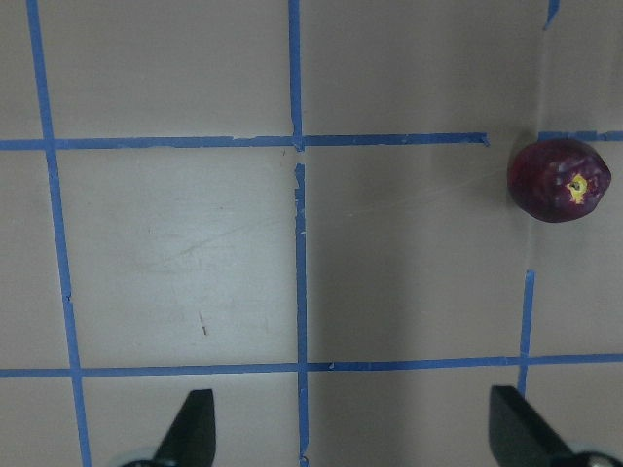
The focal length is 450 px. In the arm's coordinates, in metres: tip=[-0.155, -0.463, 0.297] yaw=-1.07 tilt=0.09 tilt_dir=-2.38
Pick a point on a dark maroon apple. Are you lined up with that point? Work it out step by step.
Dark maroon apple: pixel (559, 177)
Going straight down, the gripper lands at: (319, 236)
Offset right in the picture ≈ 0.203 m
Offset up in the picture ≈ 0.060 m
Picture right, in the arm's axes = (cos(yaw), sin(yaw)) = (cos(-1.07), sin(-1.07)) = (0.480, -0.877)
Picture up, in the arm's axes = (-sin(yaw), cos(yaw)) = (0.877, 0.480)
Move = offset right · picture right + offset up · picture up = 0.203 · (0.480, -0.877) + 0.060 · (0.877, 0.480) = (0.150, -0.149) m
Target = tip + move = (-0.155, -0.463) + (0.150, -0.149) = (-0.005, -0.612) m
Length of the move = √(0.150² + (-0.149)²) = 0.211 m
Lined up (within 0.02 m)? 0.211 ≥ 0.02, so no
